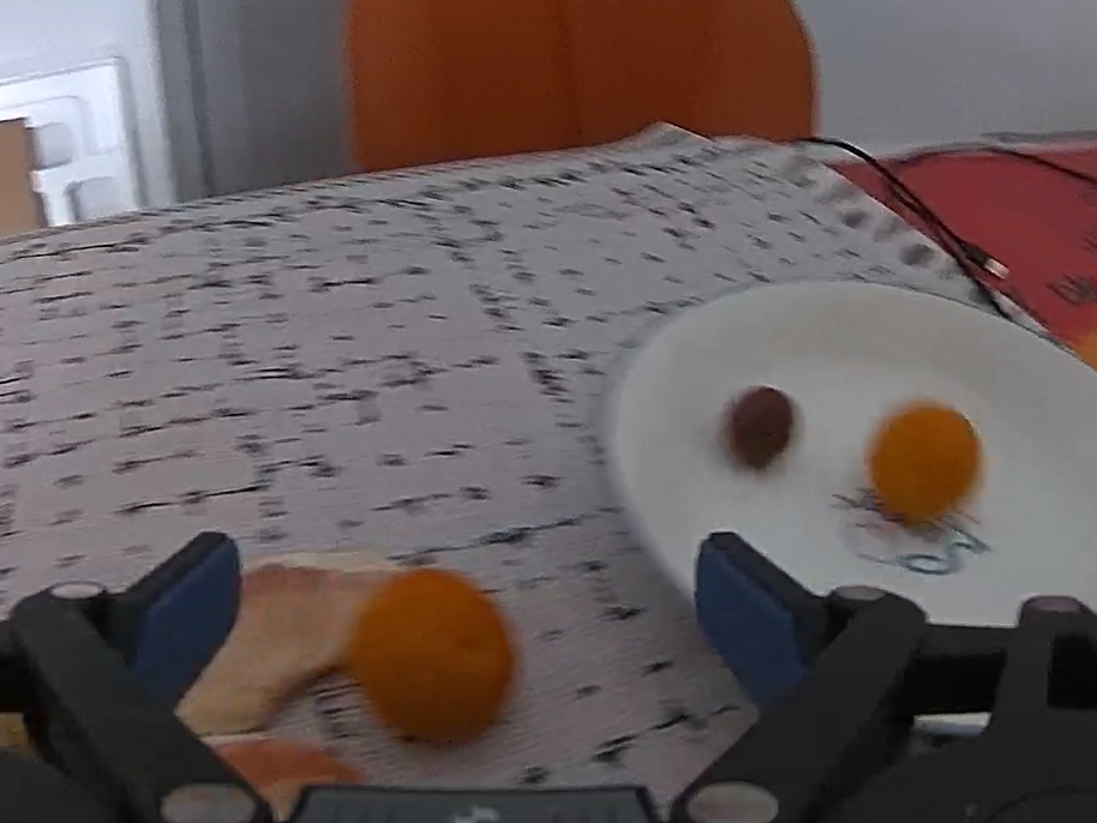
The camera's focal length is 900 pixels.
If I want to set a napkin beside the dark brown fruit at (757, 431) on the side away from the small orange at (431, 653), which side of the dark brown fruit at (757, 431) is that in the image, right or left?
1. right
2. left
Answer:
1
Suppose the picture is spun 180°: on which side of the small orange at (431, 653) does the dark brown fruit at (757, 431) land, right or left?
1. left
2. right
Answer:
1
Which side of the photo is the white plate at (1078, 468) on, right or left?
1. right
2. left
Answer:
1
Is the white plate at (1078, 468) closer to the left or right edge of the photo?
1. left
2. right
Answer:
2
